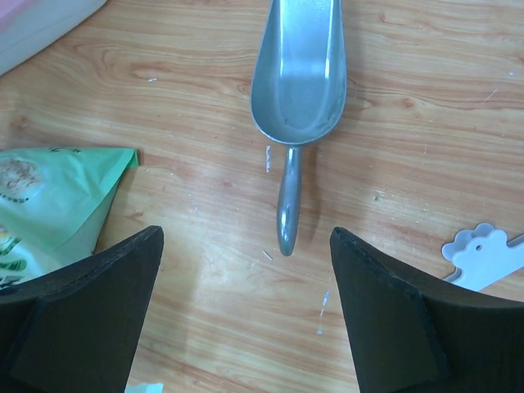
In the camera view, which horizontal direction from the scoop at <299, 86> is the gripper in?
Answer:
left
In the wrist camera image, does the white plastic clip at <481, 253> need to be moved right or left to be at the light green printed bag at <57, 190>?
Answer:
left
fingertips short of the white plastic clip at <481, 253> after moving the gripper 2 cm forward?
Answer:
yes
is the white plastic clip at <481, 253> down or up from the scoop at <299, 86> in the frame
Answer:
down
